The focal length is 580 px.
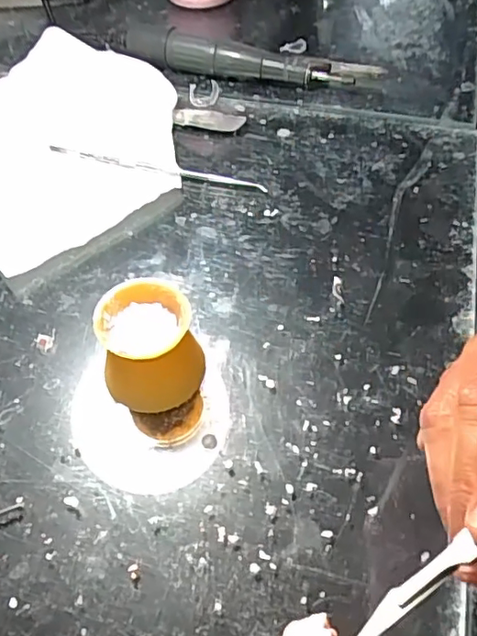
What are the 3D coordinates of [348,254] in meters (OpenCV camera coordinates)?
(0.065, -0.037, 0.342)

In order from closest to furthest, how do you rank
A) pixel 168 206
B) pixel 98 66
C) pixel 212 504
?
pixel 212 504, pixel 168 206, pixel 98 66

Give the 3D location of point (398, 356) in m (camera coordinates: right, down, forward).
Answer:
(0.083, 0.020, 0.302)

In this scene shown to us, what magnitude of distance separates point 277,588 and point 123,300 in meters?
0.14

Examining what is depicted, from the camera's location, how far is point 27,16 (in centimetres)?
52.2

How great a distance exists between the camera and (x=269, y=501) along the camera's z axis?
25.7cm

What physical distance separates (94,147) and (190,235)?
10.4cm

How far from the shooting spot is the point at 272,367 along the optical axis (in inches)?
11.76

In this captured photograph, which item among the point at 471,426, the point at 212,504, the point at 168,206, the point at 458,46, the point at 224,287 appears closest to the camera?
the point at 471,426

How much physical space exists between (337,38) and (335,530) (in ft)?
1.31

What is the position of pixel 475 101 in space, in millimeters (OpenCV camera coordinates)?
(173, -158, 425)

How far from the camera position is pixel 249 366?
0.30 meters

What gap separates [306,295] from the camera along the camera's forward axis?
32.5cm

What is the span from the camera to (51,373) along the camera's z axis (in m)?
0.30

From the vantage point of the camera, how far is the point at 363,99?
0.43 meters

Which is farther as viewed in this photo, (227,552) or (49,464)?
(49,464)

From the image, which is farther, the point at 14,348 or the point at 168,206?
the point at 168,206

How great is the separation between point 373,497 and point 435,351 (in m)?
0.09

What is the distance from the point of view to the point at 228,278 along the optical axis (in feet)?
1.10

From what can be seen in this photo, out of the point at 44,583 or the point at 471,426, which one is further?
the point at 44,583

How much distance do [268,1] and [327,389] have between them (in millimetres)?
400

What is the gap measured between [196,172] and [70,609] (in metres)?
0.27

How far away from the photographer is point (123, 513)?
255 millimetres
